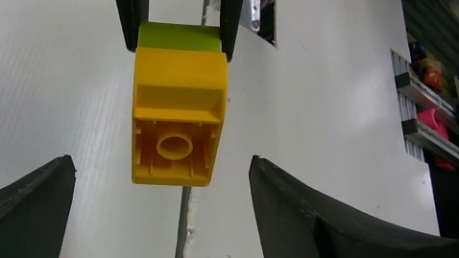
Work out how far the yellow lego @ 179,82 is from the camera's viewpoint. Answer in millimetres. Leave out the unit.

125

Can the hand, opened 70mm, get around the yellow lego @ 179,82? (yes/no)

Yes

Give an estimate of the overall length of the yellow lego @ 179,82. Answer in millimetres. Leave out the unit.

62

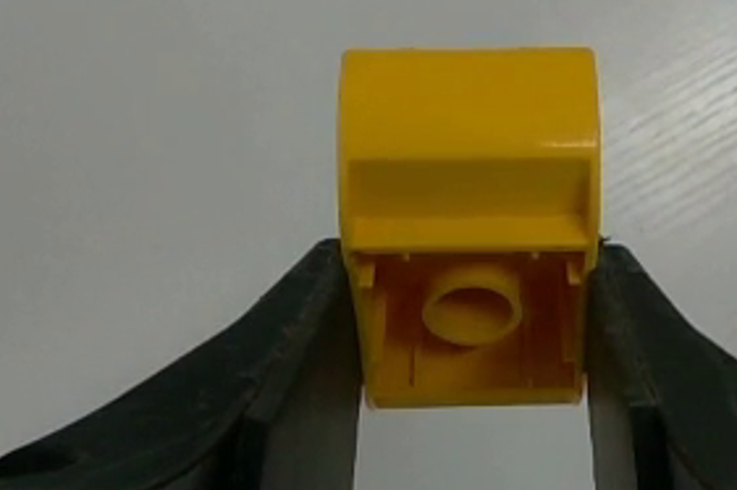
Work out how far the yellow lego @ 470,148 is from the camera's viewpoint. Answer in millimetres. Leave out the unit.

122

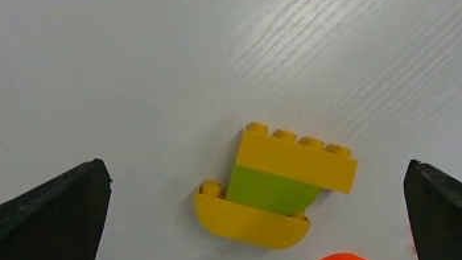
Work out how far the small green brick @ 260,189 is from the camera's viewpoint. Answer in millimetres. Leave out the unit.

274

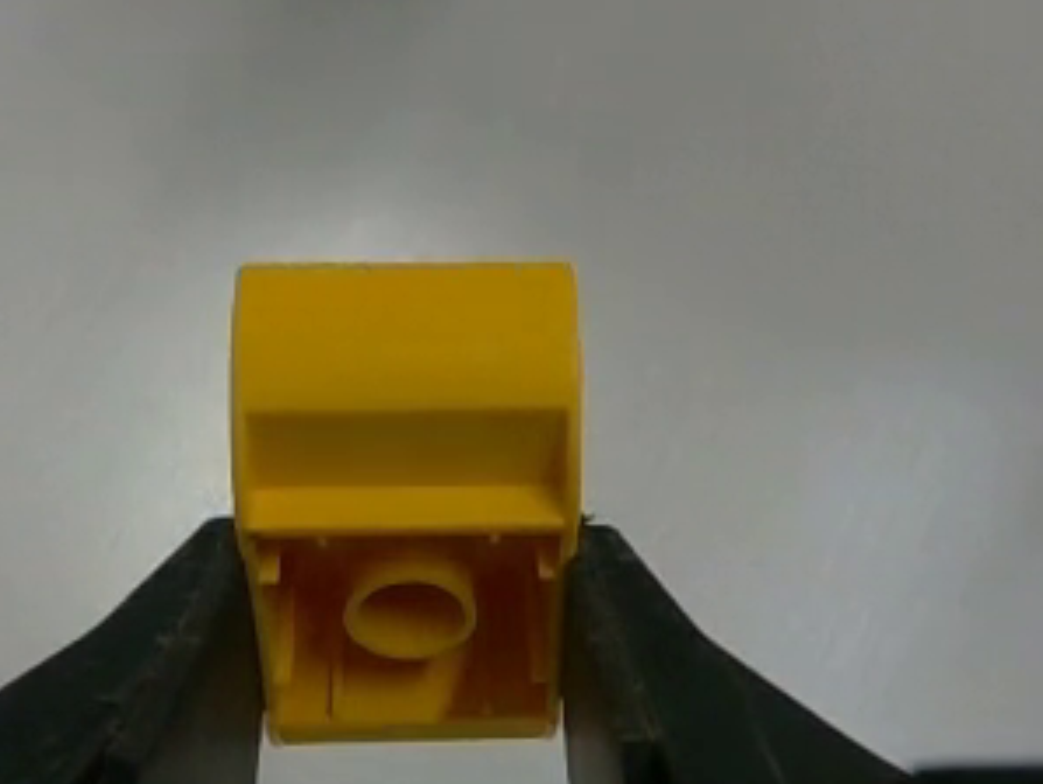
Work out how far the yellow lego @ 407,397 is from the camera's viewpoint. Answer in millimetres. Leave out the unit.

122

